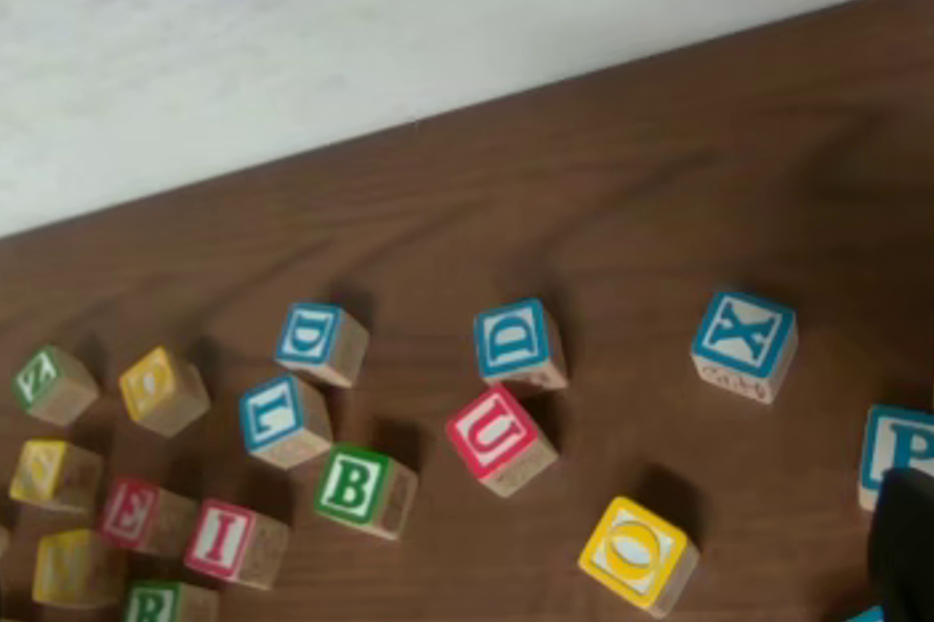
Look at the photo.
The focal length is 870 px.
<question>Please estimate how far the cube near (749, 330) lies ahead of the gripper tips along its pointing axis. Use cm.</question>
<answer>21.2cm</answer>
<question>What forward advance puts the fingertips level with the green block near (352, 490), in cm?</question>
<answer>21.8cm</answer>
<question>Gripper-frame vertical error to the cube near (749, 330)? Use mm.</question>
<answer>89mm down</answer>
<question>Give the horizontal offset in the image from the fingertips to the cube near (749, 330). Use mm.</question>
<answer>127mm right</answer>
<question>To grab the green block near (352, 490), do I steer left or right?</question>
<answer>left</answer>
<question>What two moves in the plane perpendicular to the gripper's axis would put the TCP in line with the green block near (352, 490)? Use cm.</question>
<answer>2.4cm left / 17.0cm down</answer>
